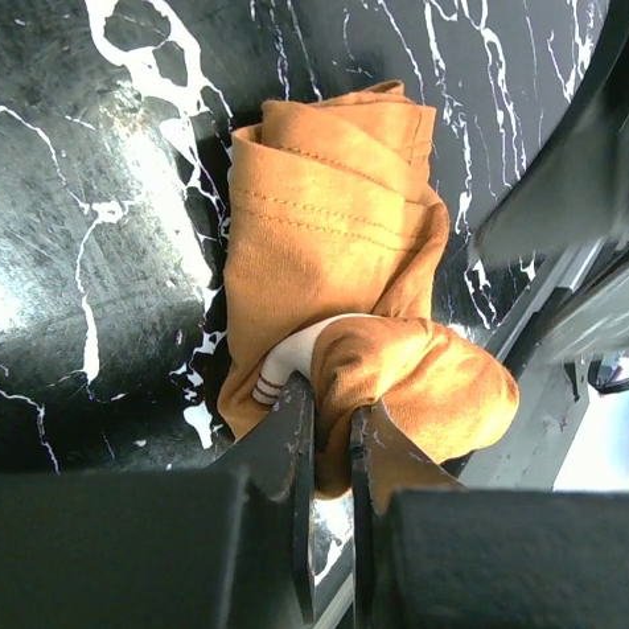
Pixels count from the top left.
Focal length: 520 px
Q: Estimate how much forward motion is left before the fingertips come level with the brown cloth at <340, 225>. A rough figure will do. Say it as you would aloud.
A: Twenty-seven millimetres.
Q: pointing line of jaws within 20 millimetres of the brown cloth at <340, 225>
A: Nope.
